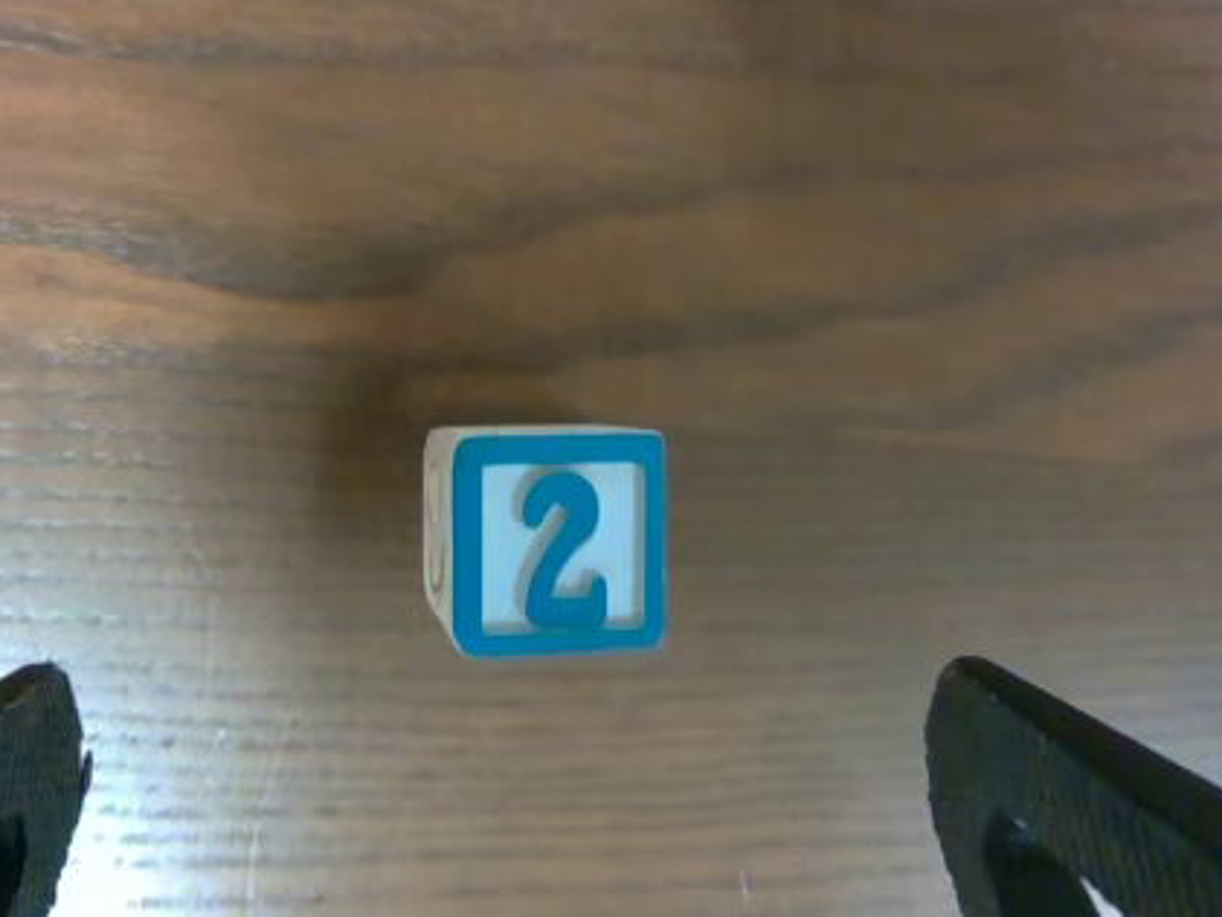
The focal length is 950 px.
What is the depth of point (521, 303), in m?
0.156
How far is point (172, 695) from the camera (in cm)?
14.5
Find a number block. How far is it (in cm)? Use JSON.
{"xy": [541, 494], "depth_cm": 12.5}
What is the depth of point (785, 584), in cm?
16.4
